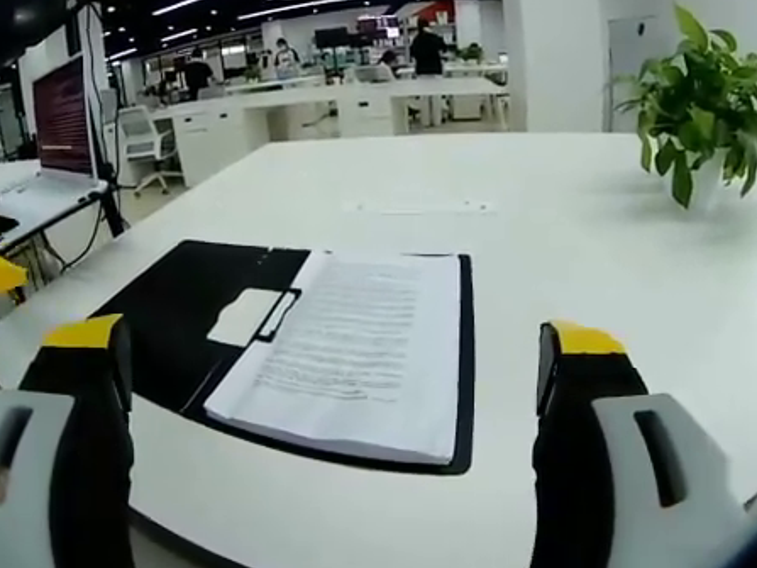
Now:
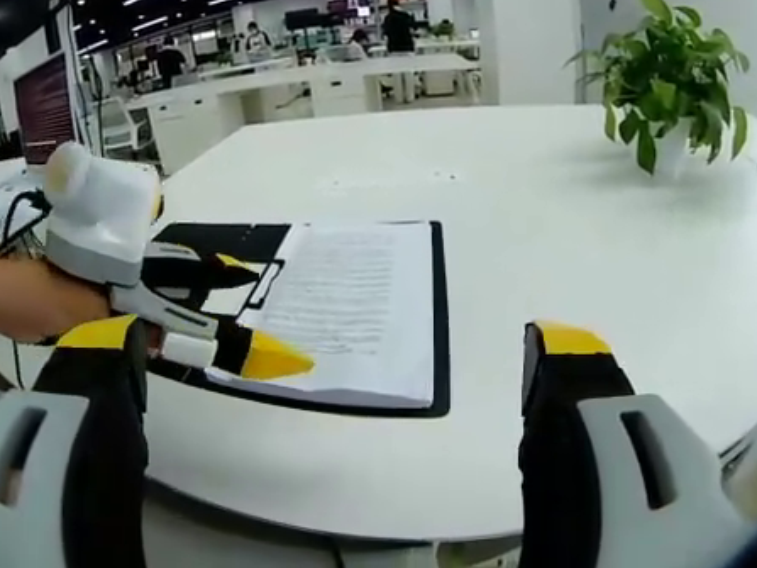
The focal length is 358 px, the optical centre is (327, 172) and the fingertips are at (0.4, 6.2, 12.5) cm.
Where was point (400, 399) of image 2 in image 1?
[417, 455]
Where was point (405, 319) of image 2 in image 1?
[428, 364]
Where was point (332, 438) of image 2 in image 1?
[342, 490]
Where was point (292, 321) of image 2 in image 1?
[304, 359]
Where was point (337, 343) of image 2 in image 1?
[352, 387]
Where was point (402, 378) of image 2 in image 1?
[421, 431]
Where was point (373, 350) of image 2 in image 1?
[391, 397]
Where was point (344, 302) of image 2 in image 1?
[362, 342]
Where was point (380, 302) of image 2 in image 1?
[400, 344]
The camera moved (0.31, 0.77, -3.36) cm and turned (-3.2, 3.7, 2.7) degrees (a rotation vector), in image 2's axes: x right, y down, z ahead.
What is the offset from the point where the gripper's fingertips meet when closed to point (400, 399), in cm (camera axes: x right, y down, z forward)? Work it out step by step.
Same point in image 1: (417, 455)
Lens distortion: too large to triangulate
Depth ≈ 24.9 cm
Right of the camera ≈ 6.0 cm
Down from the camera ≈ 18.8 cm
From the fingertips = (right, down, depth) - fingertips = (6.0, 18.8, 24.9) - (0.4, 6.2, 12.5) = (5.6, 12.6, 12.4) cm
Between the fingers? no
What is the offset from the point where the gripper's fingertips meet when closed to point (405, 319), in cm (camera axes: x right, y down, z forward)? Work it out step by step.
Same point in image 1: (428, 364)
Lens distortion: too large to triangulate
Depth ≈ 33.5 cm
Right of the camera ≈ 8.0 cm
Down from the camera ≈ 14.8 cm
From the fingertips = (right, down, depth) - fingertips = (8.0, 14.8, 33.5) - (0.4, 6.2, 12.5) = (7.6, 8.6, 21.0) cm
Between the fingers? no
